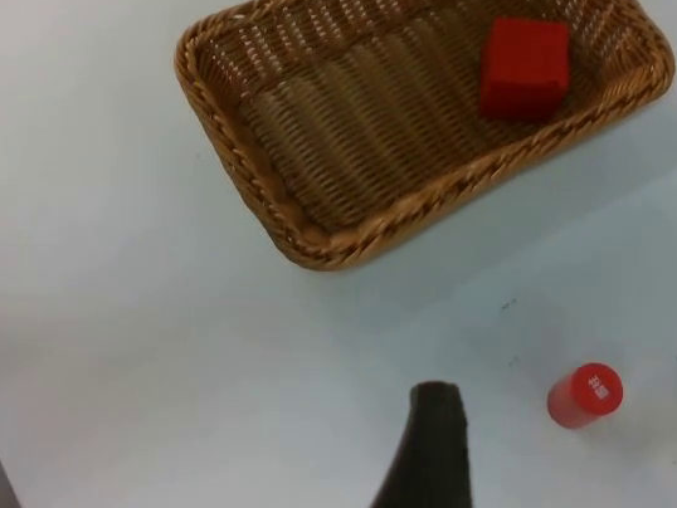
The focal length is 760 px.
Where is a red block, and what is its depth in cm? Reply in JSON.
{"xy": [526, 54], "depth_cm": 49.6}
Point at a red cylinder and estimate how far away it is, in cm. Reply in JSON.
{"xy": [588, 394], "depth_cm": 42.2}
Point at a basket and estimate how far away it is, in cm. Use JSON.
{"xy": [331, 87], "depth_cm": 54.6}
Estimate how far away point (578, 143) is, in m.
0.553
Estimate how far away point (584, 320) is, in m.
0.501
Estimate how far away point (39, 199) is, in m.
0.520
